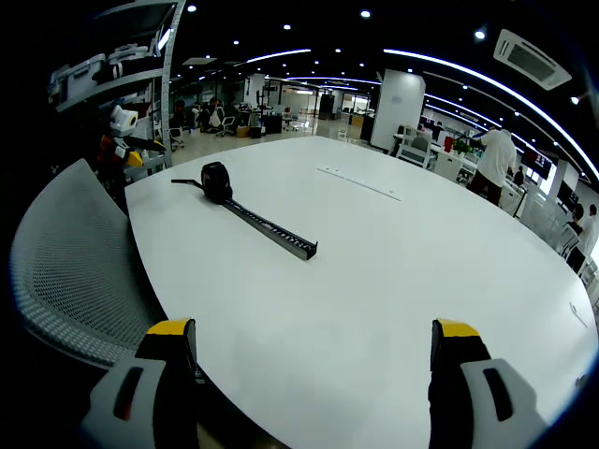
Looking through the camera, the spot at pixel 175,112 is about 334.2 centimetres away.
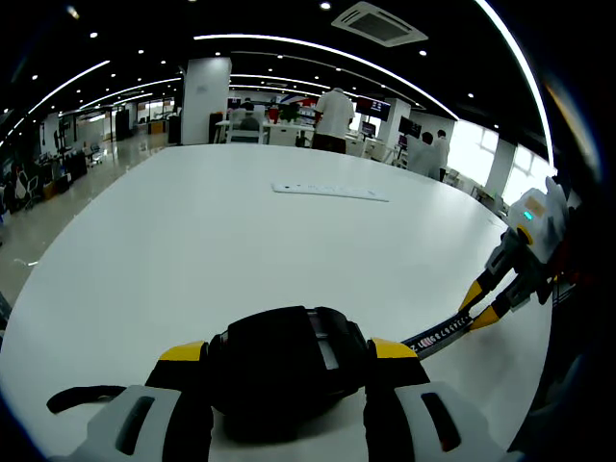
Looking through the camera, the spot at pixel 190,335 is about 13.9 centimetres away.
